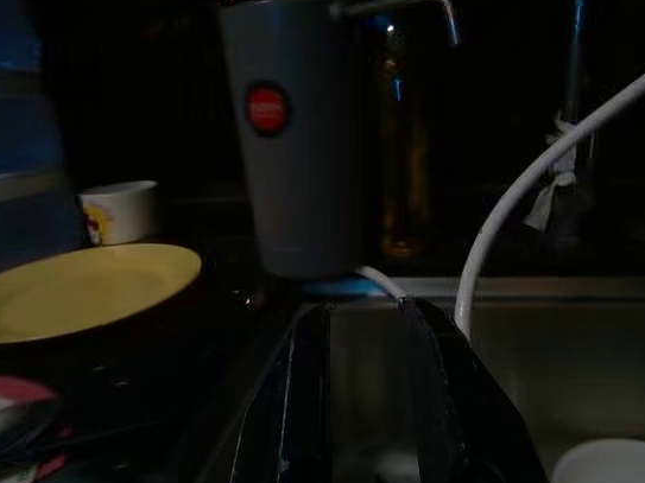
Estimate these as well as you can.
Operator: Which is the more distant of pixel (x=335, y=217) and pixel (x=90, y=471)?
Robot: pixel (x=335, y=217)
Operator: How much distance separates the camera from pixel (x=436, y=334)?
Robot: approximately 9 centimetres
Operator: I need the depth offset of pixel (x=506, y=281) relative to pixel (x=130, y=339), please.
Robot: approximately 7 centimetres
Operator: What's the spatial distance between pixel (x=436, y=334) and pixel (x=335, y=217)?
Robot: approximately 35 centimetres
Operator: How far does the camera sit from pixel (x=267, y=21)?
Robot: approximately 38 centimetres
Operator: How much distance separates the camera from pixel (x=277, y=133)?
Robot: approximately 41 centimetres
